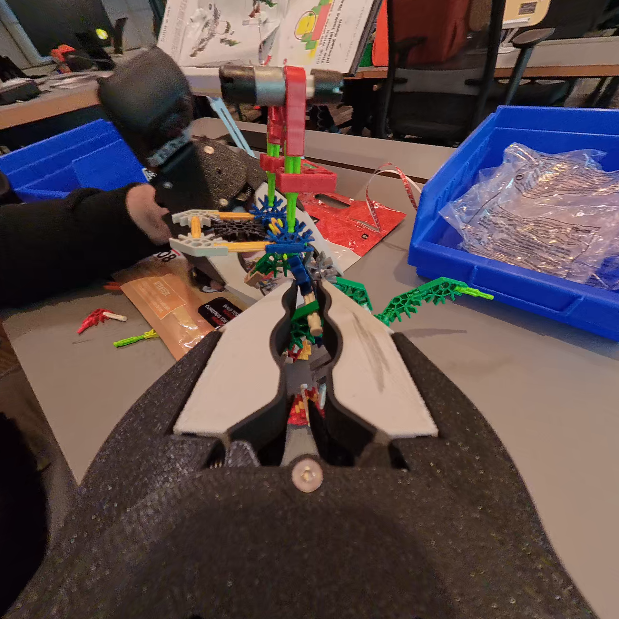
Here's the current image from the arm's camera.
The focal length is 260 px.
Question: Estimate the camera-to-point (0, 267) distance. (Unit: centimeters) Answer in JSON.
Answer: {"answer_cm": 29.7}

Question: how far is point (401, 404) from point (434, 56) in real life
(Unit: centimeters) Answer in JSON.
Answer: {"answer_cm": 155.0}

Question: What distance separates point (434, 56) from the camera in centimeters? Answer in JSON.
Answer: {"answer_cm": 107.5}

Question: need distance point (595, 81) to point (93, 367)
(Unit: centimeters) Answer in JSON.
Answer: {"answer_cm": 502.8}

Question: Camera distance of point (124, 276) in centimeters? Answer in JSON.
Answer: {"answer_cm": 35.0}

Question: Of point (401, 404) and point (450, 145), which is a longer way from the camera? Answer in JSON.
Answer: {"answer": "point (450, 145)"}

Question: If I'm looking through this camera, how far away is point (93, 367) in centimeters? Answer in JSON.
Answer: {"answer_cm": 27.3}

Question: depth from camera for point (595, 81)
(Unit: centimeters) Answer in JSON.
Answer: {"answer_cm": 289.2}

